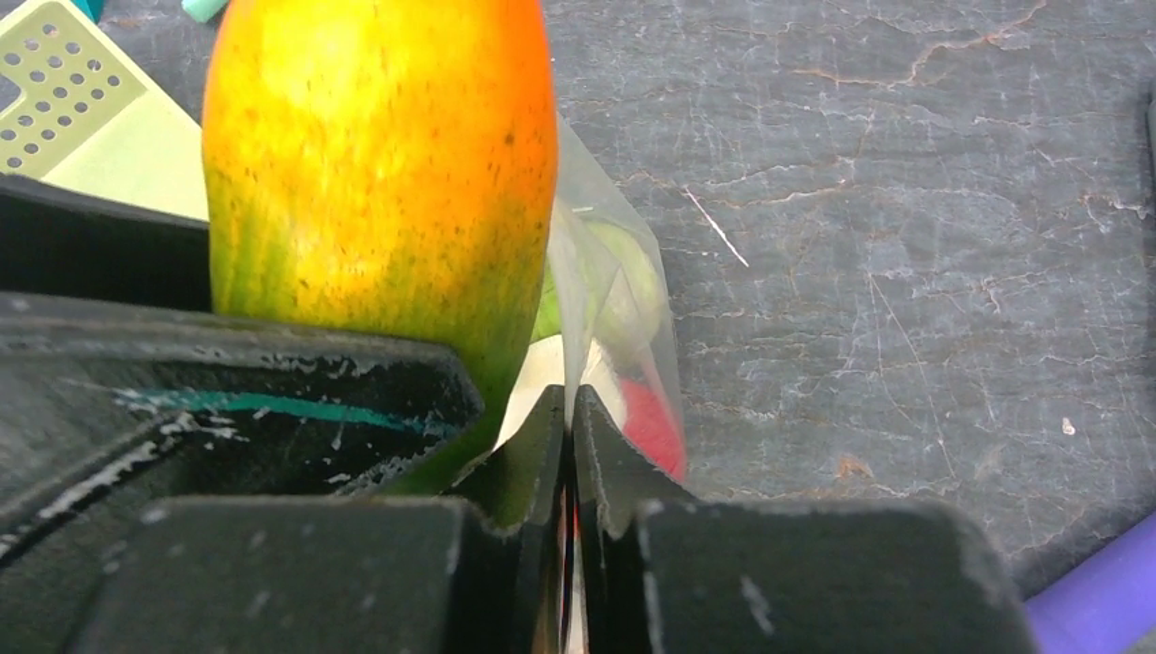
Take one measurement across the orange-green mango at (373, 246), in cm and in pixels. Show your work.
Actual span ≈ 4.9 cm
Endpoints: (210, 246), (545, 246)
Span in pixels = 545 − 210 = 335 px
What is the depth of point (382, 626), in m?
0.03
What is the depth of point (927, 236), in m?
0.37
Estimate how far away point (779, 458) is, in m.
0.34
